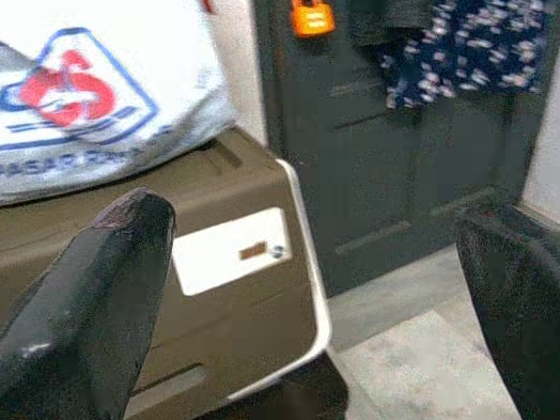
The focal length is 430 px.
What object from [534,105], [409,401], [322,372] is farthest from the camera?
[534,105]

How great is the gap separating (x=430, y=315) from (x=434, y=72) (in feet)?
1.891

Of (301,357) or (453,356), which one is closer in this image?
(301,357)

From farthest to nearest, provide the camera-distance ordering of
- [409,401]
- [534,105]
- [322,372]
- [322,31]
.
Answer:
[534,105], [409,401], [322,31], [322,372]

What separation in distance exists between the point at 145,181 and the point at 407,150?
0.738 metres

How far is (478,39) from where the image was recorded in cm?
88.3

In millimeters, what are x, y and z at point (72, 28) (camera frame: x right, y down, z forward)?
(-178, -155, 367)

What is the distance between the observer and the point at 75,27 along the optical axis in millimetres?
369

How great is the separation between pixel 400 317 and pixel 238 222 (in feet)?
2.709

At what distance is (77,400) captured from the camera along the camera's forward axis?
2.42 inches

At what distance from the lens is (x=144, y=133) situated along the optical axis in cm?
39.5

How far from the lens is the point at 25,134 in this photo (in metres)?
0.367

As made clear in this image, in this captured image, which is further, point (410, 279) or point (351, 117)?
point (410, 279)

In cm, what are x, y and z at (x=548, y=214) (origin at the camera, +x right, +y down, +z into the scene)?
(74.2, 1.2, 119.5)

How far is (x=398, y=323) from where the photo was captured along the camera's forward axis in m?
1.066

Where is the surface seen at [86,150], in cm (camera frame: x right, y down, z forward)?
(-17.3, -5.3, 38.7)

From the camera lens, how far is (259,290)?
1.256 feet

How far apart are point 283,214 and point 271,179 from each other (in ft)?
0.107

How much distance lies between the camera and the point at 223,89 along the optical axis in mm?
454

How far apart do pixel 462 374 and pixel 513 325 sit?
3.218ft

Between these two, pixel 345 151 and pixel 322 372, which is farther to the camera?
pixel 345 151

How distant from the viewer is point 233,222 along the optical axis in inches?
14.25

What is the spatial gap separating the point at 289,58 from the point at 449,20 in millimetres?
321
